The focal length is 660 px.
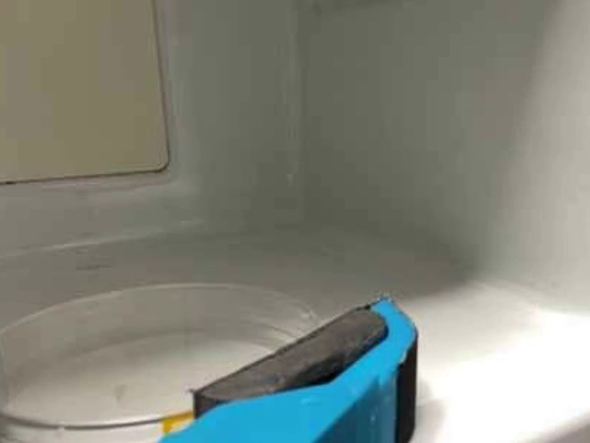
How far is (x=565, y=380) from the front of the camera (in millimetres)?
190

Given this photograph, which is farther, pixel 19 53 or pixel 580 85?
pixel 19 53

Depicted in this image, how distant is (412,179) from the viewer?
12.60 inches

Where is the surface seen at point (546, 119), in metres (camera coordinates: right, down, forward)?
(0.093, -0.038, 0.238)

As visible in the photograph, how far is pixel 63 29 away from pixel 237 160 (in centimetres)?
11.5

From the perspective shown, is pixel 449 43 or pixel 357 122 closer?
pixel 449 43

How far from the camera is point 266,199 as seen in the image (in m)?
0.42

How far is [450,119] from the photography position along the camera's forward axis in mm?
288

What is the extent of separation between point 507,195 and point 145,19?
0.22 metres

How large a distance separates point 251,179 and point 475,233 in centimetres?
16.9

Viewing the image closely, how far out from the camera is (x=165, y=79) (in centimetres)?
37.9

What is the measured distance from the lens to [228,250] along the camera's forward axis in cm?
36.1

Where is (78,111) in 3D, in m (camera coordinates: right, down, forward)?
(-0.113, -0.057, 0.362)

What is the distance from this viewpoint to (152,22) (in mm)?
371

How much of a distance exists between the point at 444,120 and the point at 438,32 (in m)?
0.04

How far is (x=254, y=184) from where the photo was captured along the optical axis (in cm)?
41.3

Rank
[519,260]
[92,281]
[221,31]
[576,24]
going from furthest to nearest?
[221,31], [92,281], [519,260], [576,24]

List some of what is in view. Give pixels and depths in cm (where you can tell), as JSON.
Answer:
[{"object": "petri dish", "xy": [124, 373]}, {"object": "white chamber floor", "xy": [532, 345], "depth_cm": 21.7}]
